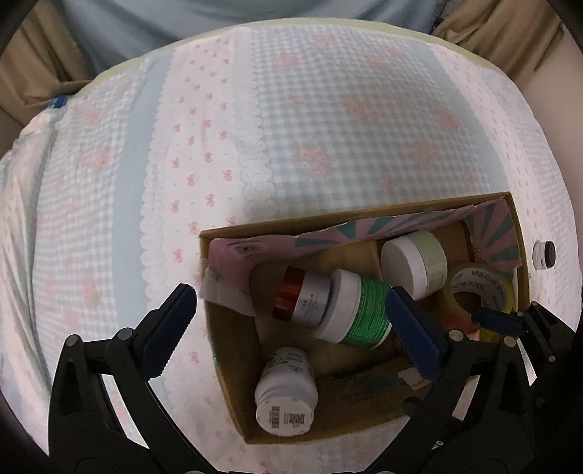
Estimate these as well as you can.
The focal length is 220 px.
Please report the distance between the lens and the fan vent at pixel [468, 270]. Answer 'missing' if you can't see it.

missing

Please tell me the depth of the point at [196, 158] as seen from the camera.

25.0 cm

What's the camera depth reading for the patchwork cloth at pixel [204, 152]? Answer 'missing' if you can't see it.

25.1 cm

